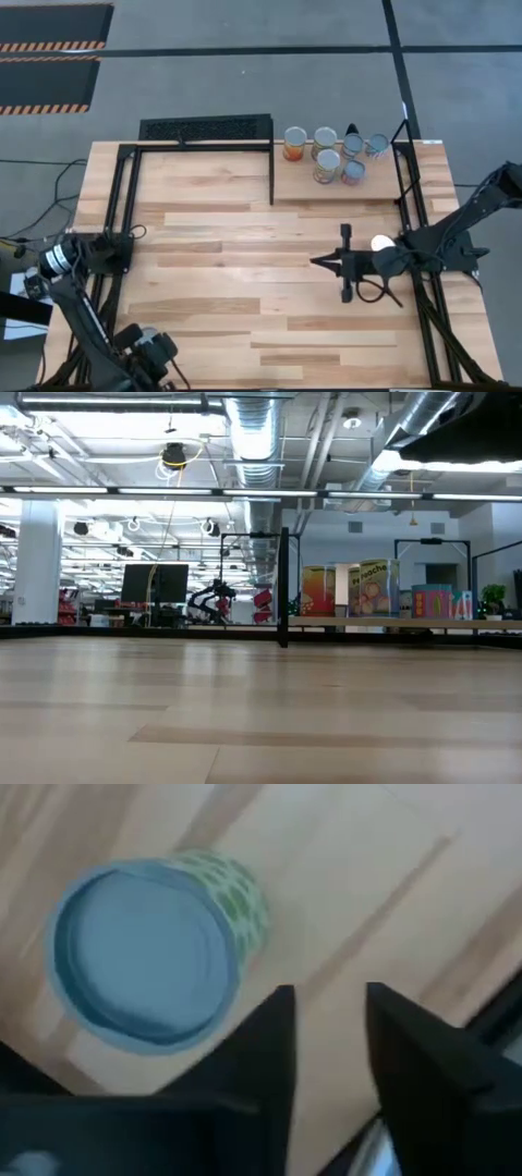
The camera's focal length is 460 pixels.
Please say distance from gripper finger tip until the green-labelled can at (153,954).
(a) 12.0 centimeters
(b) 7.0 centimeters
b
